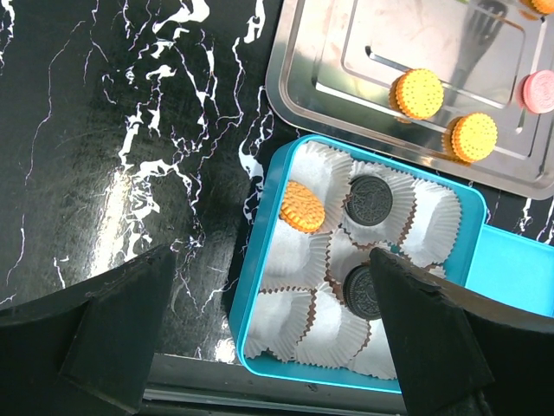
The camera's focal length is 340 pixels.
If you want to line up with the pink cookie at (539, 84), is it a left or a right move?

Hmm, right.

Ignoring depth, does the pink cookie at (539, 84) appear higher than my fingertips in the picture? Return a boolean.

True.

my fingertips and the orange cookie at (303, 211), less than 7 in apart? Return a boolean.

True

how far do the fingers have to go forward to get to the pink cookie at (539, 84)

About 25.9 cm.

